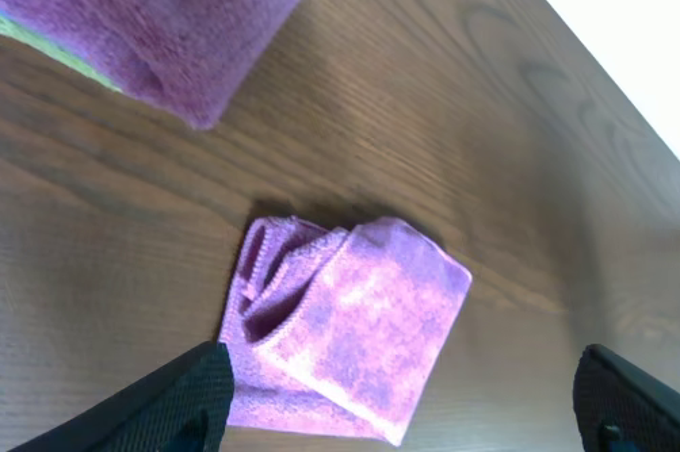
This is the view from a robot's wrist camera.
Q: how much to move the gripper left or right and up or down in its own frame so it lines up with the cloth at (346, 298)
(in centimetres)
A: left: 3.0 cm, down: 8.5 cm
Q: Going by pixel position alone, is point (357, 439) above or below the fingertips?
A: below
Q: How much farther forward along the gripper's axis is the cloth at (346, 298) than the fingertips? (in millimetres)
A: about 134 mm
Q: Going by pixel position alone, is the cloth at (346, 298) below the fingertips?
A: no
